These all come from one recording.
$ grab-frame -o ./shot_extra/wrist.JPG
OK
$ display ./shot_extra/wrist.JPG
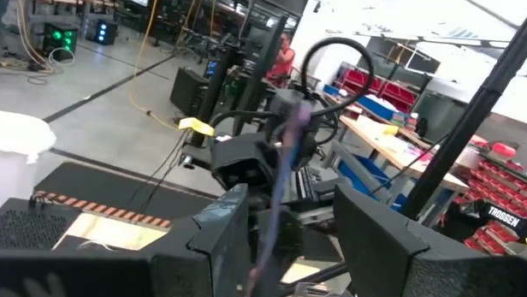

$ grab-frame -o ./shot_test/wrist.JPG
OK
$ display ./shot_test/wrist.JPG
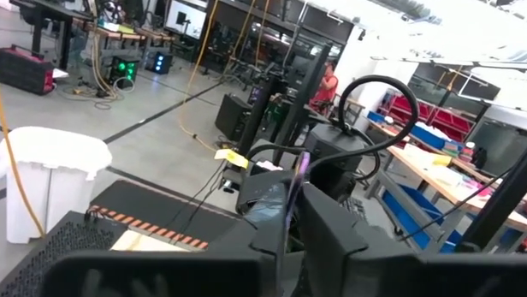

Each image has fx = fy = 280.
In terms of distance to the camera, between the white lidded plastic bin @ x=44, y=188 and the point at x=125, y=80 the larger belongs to the point at x=125, y=80.
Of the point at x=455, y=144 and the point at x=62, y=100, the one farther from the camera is the point at x=455, y=144.
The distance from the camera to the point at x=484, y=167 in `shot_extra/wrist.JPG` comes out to 3.21 metres.
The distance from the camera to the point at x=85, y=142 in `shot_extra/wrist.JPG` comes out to 2.57 metres.
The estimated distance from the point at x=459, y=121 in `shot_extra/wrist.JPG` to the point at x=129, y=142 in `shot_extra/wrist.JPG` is 2.95 metres.
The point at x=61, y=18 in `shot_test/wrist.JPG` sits 3.52 metres from the camera.
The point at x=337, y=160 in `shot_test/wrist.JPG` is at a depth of 0.27 metres.
